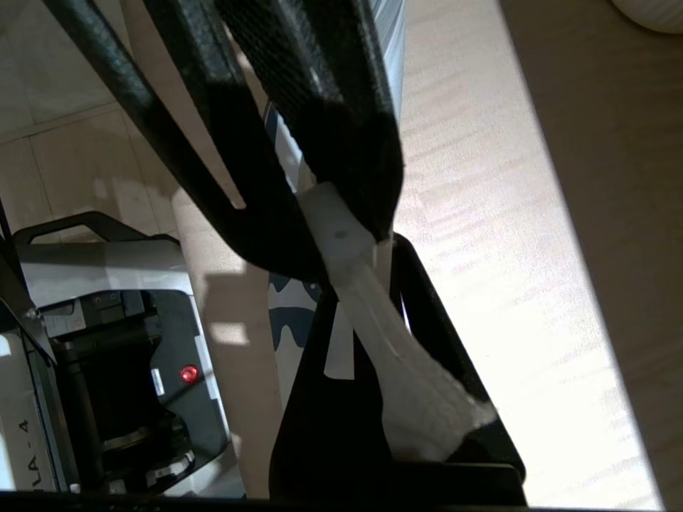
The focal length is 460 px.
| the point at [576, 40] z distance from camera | 26.9 centimeters |
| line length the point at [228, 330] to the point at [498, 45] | 21.9 centimeters |
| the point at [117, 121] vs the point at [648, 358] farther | the point at [117, 121] |
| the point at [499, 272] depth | 24.4 centimeters |
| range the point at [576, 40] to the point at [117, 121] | 105.3 centimeters |
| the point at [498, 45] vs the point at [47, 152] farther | the point at [47, 152] |
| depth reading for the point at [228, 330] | 23.5 centimeters |
